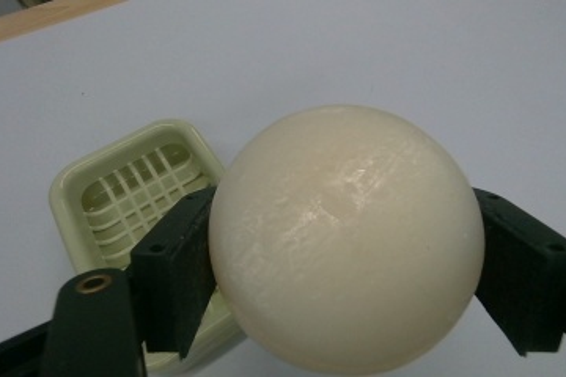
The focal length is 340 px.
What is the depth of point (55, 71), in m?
0.263
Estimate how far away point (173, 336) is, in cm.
6.9
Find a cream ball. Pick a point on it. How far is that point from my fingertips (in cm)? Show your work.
Where the fingertips would meet: pixel (331, 211), depth ~ 11.4 cm
Cream ball: pixel (346, 239), depth ~ 6.7 cm
Forward = object depth - fingertip depth = 6.7 - 11.4 = -4.7 cm
Right of the fingertips ~ -0.1 cm
Down from the fingertips ~ 0.3 cm
Total distance = sqrt(forward**2 + right**2 + down**2) = sqrt((-4.7)**2 + (-0.1)**2 + 0.3**2) = 4.7 cm
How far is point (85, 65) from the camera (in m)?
0.266
